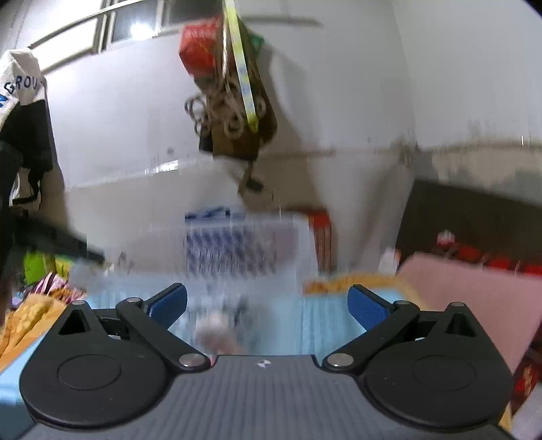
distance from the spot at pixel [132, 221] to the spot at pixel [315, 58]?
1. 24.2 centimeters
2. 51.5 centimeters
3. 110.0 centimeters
3
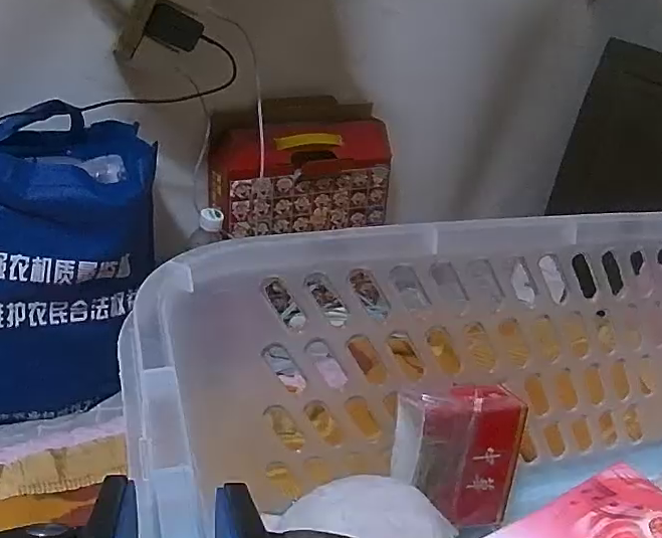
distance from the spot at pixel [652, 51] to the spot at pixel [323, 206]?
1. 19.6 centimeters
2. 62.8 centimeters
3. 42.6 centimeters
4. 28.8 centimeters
2
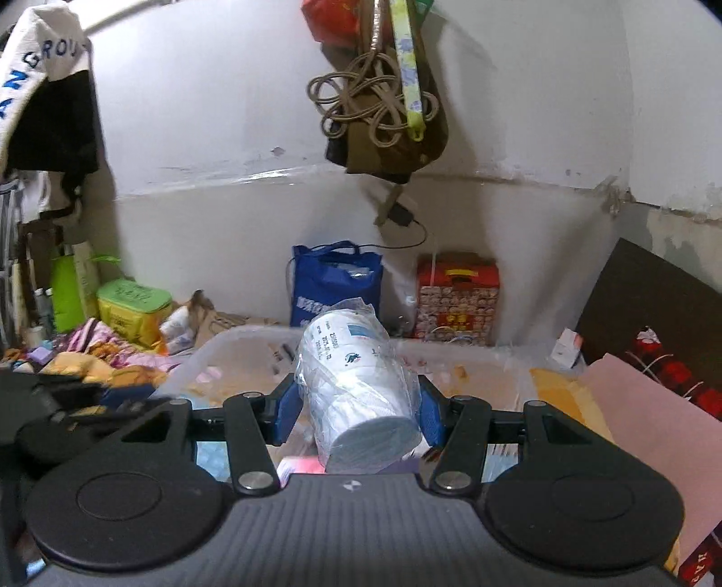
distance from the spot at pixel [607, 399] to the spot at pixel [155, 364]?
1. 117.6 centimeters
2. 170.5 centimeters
1
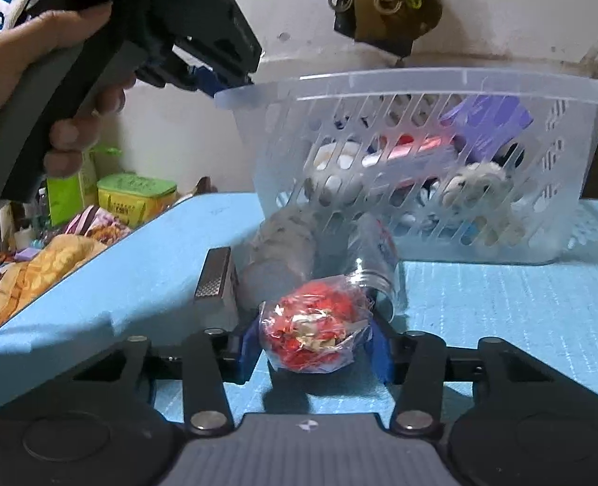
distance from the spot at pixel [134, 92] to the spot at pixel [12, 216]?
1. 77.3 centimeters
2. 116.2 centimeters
1
